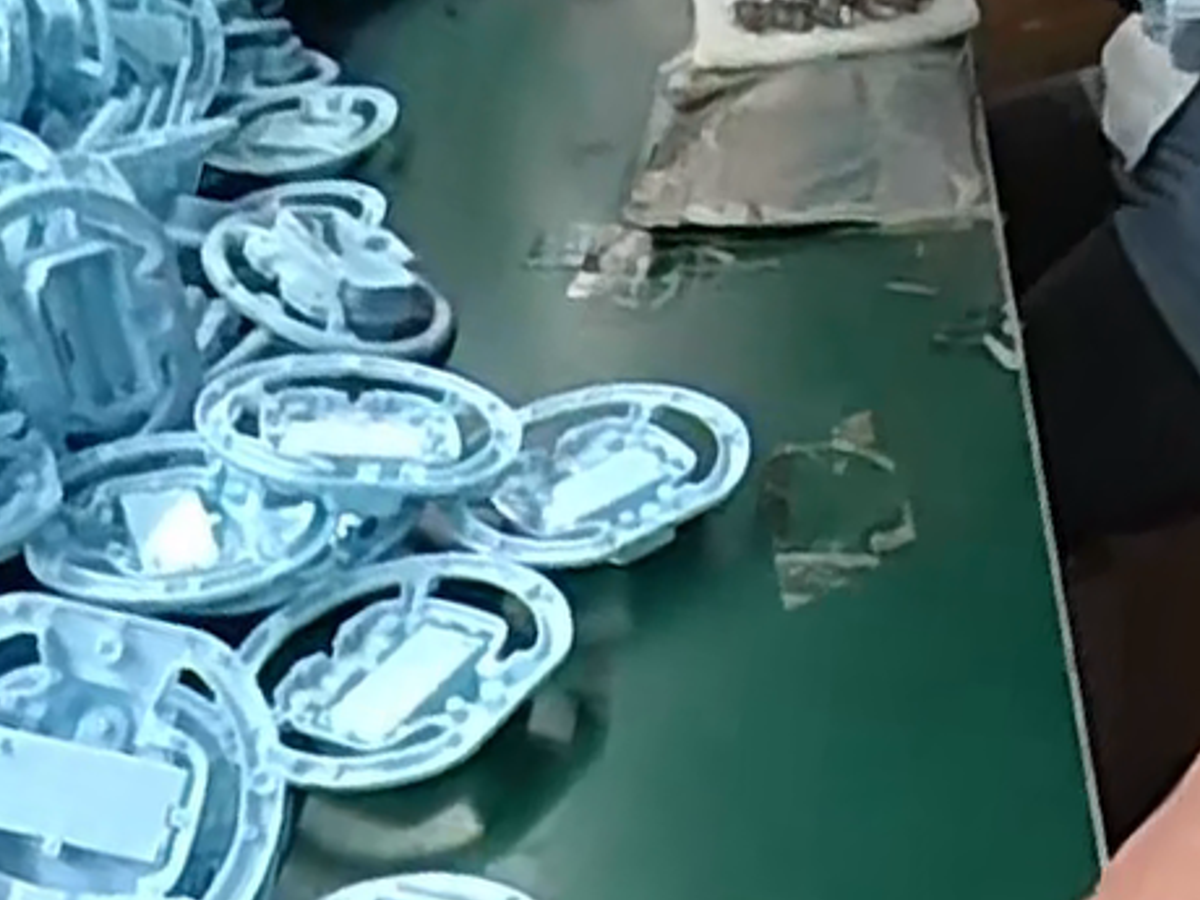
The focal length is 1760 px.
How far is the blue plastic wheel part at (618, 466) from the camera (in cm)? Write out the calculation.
Endpoints: (450, 511), (746, 474)
Physical span ≈ 10.1 cm
Span in the image = √((746 − 450)² + (511 − 474)²) = 298 px
Distance from the camera = focal length × physical span ÷ span in the image = 1760 × 10.1 ÷ 298 = 59.7 cm
